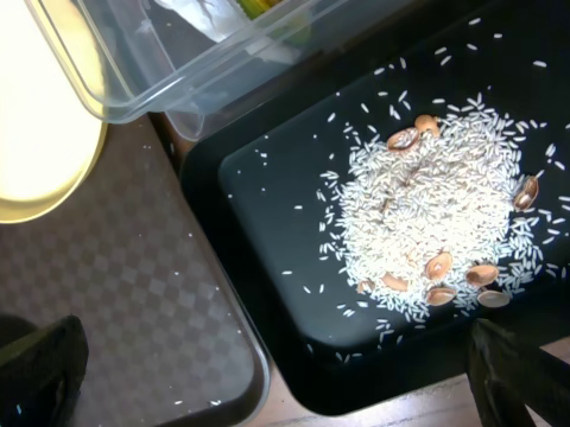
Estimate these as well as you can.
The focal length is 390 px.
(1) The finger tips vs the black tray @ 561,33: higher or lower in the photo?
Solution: lower
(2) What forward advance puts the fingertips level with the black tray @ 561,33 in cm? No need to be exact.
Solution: around 16 cm
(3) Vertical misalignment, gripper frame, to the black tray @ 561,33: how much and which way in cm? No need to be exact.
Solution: 7 cm up
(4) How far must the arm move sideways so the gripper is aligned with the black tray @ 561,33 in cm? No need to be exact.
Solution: 16 cm right
